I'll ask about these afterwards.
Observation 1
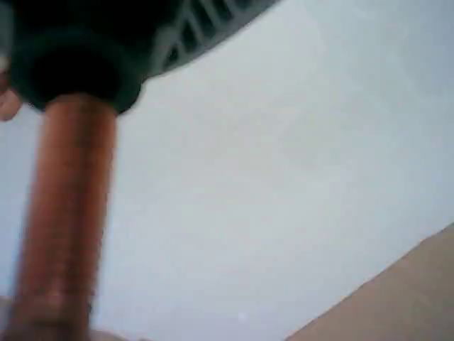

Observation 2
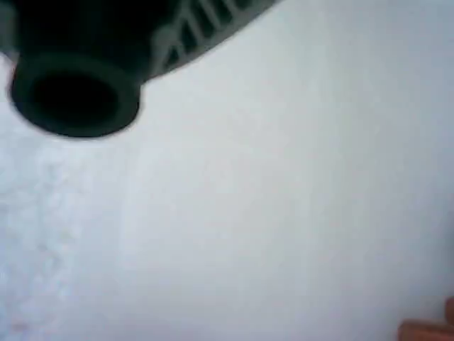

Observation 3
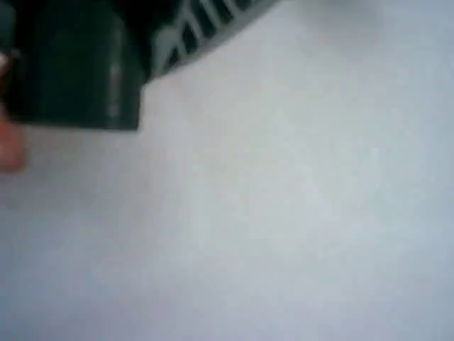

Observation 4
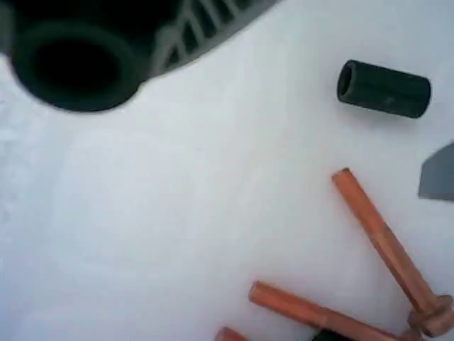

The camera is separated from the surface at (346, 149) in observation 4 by 27.8 centimetres.
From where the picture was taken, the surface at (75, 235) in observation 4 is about 28.3 centimetres away.
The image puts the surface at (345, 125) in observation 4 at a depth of 27.8 centimetres.
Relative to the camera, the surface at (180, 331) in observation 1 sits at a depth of 22.9 centimetres.
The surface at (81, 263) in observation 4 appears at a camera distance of 28.0 centimetres.
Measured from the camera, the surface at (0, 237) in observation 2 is 24.1 centimetres away.
